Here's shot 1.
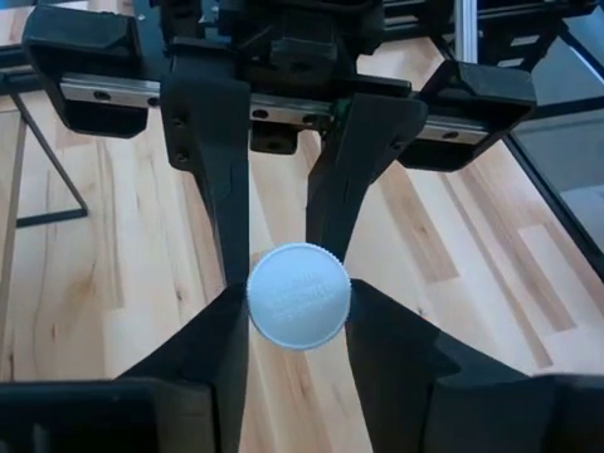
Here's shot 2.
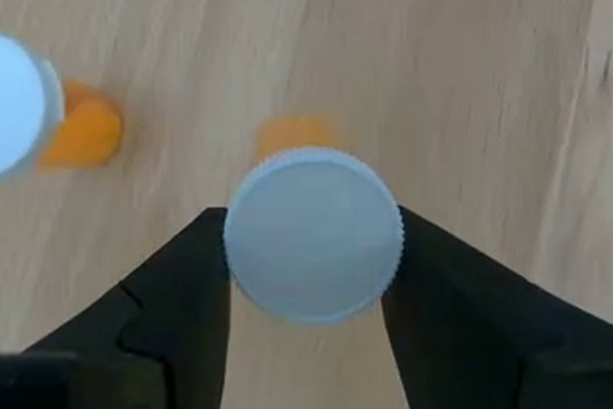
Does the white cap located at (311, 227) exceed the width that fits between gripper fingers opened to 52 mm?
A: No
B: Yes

A

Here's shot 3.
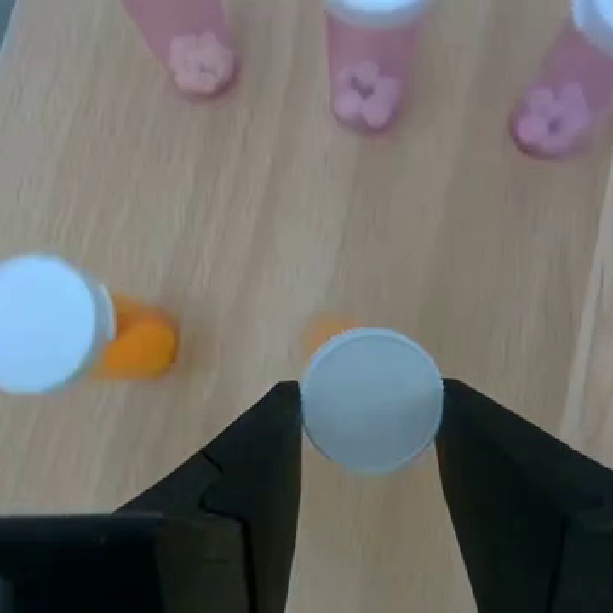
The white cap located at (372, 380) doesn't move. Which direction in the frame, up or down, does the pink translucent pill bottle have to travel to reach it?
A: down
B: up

A

